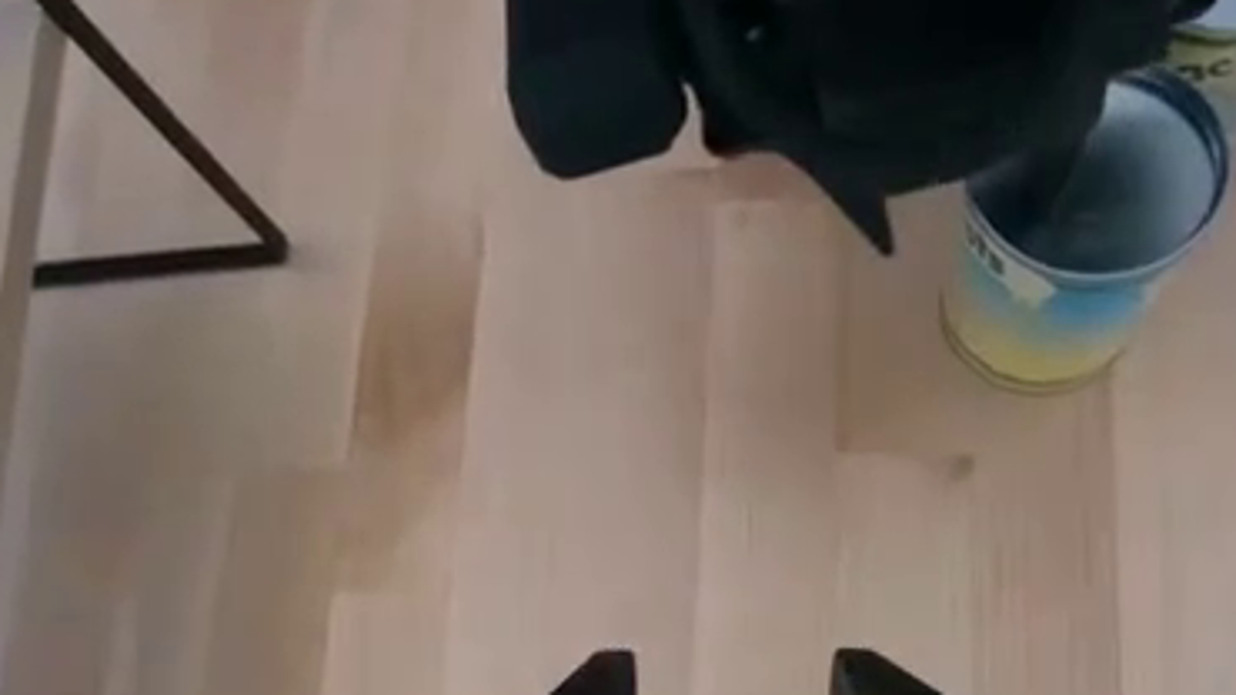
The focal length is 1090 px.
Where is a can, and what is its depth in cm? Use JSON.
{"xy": [1090, 228], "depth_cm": 29.3}
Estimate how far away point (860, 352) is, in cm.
39.4
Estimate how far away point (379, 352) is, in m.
0.43
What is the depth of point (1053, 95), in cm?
18.7
